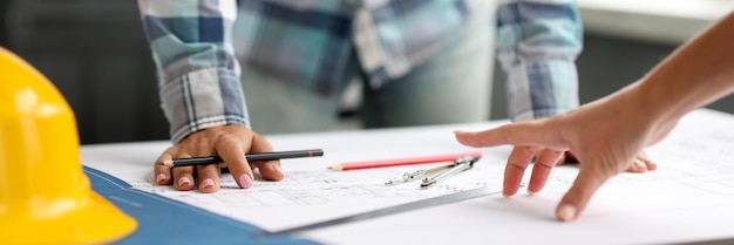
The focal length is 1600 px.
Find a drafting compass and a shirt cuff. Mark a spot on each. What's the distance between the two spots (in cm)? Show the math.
Drafting compass: at (436, 172), depth ≈ 162.6 cm
Shirt cuff: at (203, 101), depth ≈ 168.9 cm
Gap in the image plane ≈ 25.4 cm
Depth gap = 168.9 − 162.6 = 6.3 cm
Distance = √(gap in the image plane² + depth gap²) = √(25.4² + 6.3²) = 26.2 cm
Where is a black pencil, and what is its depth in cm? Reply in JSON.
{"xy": [246, 156], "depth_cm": 160.2}
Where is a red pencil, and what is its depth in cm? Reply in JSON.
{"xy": [402, 161], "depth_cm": 169.4}
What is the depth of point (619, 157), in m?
1.424
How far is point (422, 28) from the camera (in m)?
2.077
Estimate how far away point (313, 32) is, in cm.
206.4
